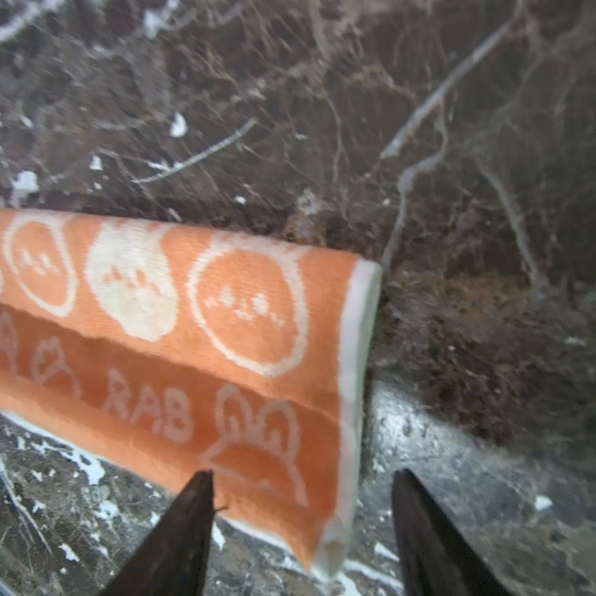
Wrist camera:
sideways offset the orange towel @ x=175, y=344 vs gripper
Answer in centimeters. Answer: 5 cm to the left.
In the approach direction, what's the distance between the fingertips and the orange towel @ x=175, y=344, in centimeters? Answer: 5 cm.
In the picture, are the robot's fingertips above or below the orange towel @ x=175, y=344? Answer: Below.
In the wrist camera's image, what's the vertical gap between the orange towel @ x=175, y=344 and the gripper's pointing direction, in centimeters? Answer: 1 cm up.
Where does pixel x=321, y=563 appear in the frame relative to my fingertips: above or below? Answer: Below.
